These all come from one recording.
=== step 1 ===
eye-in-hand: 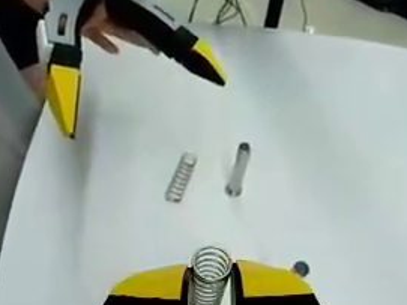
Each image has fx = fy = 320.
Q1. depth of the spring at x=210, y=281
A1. Somewhere near 0.122 m.

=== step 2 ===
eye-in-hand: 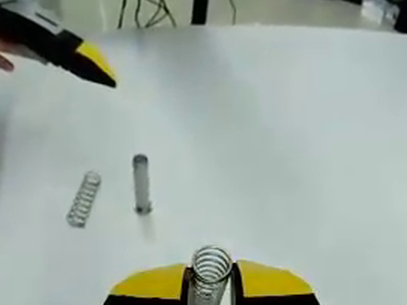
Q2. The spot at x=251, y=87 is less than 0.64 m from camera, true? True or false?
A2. True

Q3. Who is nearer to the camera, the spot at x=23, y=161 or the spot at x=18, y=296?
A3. The spot at x=18, y=296 is closest.

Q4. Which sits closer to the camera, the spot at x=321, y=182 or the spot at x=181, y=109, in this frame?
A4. The spot at x=321, y=182 is nearer the lens.

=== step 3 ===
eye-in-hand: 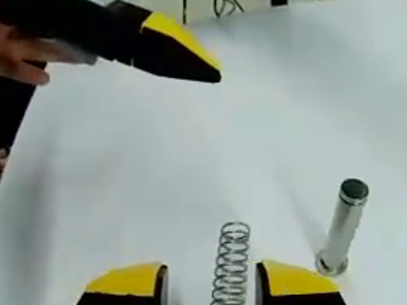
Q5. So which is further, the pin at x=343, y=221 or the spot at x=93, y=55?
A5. The spot at x=93, y=55 is deeper.

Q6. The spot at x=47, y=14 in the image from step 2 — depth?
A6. 0.246 m.

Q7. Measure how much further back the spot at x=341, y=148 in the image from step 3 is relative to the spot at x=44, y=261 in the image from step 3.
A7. Roughly 0.041 m farther from the camera.

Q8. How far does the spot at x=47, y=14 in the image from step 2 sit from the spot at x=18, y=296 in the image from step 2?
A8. Around 0.240 m, point to point.

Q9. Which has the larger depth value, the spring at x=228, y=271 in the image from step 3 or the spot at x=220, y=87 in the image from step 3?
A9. The spot at x=220, y=87 in the image from step 3, it's more distant.

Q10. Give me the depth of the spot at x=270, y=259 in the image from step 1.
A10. I'd say 0.255 m.

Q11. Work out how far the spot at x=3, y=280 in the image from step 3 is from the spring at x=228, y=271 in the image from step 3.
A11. Approximately 0.136 m.

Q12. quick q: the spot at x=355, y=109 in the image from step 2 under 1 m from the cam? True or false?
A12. True

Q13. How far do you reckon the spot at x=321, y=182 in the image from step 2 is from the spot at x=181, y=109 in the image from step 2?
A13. Straight line: 0.187 m.

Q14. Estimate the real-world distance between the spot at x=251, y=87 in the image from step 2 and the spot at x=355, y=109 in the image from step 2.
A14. About 0.161 m.

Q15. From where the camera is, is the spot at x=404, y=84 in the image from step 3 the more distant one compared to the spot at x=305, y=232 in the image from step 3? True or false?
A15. True

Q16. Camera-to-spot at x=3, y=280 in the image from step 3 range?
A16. Somewhere near 0.157 m.

